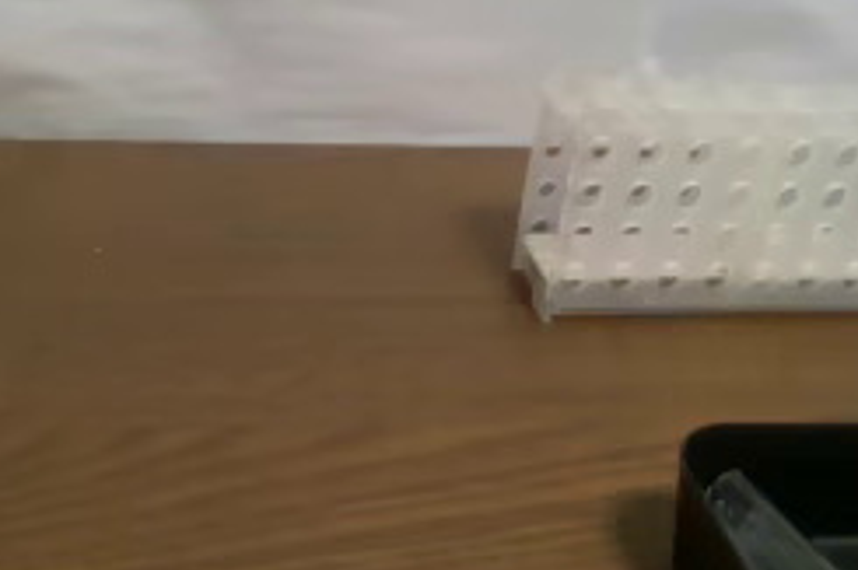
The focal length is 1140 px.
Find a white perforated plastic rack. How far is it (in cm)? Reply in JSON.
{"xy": [723, 201], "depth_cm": 47.9}
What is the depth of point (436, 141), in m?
0.654
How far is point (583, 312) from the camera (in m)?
0.499
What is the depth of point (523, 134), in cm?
65.8
